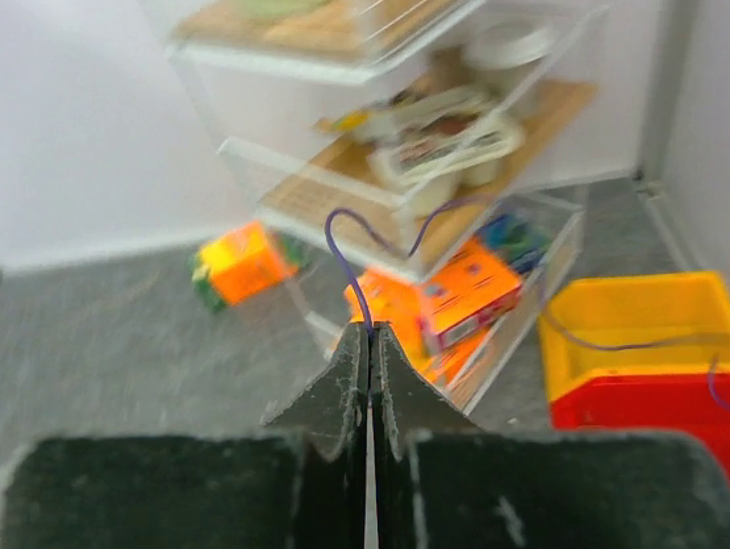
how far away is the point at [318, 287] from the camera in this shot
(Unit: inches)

Roughly 29.3 inches from the viewpoint.

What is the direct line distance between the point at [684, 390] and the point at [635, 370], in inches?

Roughly 1.7 inches in a straight line.

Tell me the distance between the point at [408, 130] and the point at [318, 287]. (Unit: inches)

It comes to 14.3 inches.

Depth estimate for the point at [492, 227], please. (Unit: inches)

That's 25.0 inches.

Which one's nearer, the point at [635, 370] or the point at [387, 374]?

Looks like the point at [387, 374].

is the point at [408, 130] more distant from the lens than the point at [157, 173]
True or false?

False

